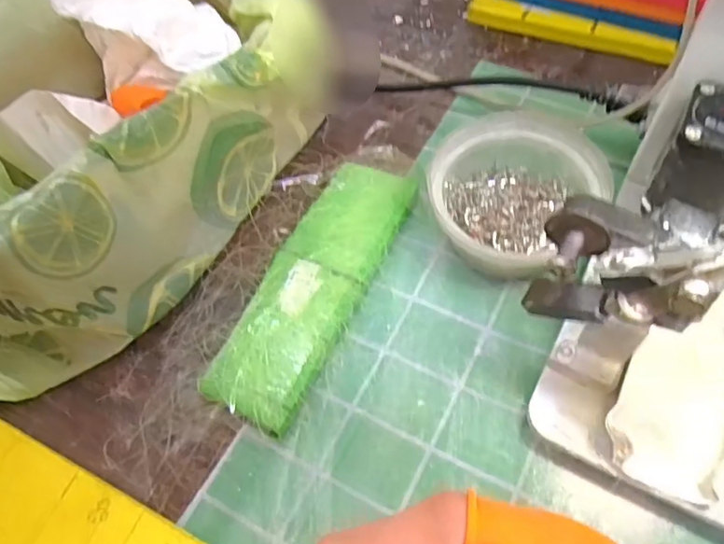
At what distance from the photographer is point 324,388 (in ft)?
1.075

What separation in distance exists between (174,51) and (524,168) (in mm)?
229

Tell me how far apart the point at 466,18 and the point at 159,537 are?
0.432 metres

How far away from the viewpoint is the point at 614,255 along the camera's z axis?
21.4 cm

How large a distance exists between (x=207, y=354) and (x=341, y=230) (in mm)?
111

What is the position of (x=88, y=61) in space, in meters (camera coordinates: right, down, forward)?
(-0.175, -0.135, 0.371)

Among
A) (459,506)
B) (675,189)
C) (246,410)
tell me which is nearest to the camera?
(459,506)

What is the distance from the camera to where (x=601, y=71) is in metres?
0.446

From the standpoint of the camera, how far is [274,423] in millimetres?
308

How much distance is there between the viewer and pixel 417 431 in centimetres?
31.1

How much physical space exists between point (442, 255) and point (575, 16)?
0.234 m

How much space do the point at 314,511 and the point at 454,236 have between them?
164 mm

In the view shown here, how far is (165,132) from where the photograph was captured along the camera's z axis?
30.6 centimetres

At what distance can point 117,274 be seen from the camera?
310 millimetres

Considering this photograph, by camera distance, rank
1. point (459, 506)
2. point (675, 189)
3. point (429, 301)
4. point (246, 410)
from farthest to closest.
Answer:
point (429, 301) > point (246, 410) > point (675, 189) > point (459, 506)

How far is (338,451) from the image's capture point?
309 mm

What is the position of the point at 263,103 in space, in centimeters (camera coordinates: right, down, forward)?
(-6.3, -10.9, 37.4)

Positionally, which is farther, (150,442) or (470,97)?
(470,97)

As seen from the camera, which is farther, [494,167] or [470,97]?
[470,97]

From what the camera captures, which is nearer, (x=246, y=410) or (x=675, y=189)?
(x=675, y=189)

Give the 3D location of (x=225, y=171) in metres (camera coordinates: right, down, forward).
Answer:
(-0.086, -0.063, 0.363)

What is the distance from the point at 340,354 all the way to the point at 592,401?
5.41 inches

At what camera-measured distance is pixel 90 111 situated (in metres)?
0.341
